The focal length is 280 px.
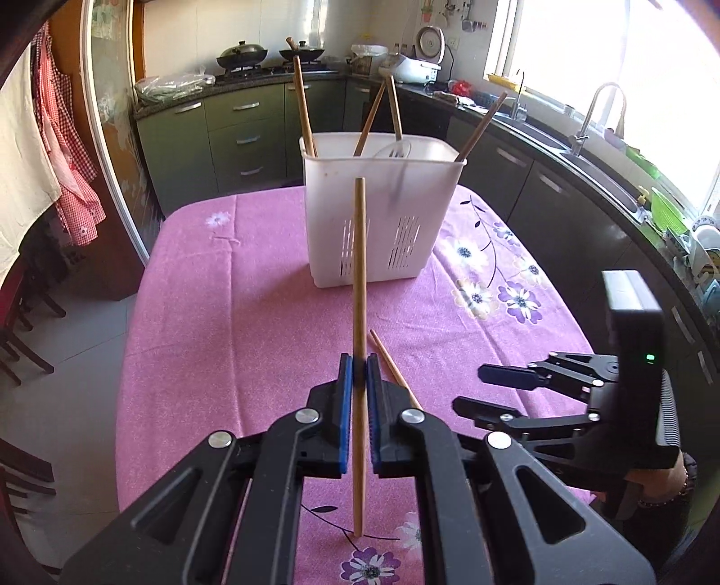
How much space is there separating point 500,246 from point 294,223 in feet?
1.060

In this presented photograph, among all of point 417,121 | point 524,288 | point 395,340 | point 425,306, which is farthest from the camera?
point 417,121

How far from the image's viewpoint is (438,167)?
8.34 inches

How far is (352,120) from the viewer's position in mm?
1492

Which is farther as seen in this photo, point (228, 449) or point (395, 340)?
point (395, 340)

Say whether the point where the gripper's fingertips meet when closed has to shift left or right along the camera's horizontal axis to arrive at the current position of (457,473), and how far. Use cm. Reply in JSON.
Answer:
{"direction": "right", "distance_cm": 2.5}

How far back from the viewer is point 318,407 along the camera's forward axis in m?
0.086

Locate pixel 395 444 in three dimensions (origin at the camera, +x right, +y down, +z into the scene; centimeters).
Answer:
(1.1, 4.4, 7.2)

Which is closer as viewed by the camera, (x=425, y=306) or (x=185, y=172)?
(x=425, y=306)

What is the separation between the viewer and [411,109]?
3.429 ft

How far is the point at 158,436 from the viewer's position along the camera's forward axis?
184 mm

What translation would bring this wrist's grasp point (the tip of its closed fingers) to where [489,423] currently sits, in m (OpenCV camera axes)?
(0.091, 0.053, 0.030)

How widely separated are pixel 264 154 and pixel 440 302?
163.5 centimetres

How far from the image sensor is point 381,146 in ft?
0.800

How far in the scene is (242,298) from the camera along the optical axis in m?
0.294

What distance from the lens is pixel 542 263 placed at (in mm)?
802

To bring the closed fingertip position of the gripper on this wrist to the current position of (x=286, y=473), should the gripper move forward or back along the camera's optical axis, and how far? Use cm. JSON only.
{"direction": "back", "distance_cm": 7.5}

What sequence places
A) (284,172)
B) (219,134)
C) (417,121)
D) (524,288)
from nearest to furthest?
(524,288) < (417,121) < (219,134) < (284,172)

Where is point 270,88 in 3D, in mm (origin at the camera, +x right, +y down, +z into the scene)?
(-491, -1163, 1185)

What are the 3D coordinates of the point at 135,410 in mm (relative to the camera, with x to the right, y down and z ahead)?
(-223, 116, 192)

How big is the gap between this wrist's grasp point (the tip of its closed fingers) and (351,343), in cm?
14.2

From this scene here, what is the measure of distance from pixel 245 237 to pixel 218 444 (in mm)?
342

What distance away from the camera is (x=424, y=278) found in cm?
33.9

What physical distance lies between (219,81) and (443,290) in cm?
178.8

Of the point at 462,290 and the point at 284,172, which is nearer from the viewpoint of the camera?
the point at 462,290

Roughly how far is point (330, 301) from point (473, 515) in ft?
0.887

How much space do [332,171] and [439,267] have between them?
208mm
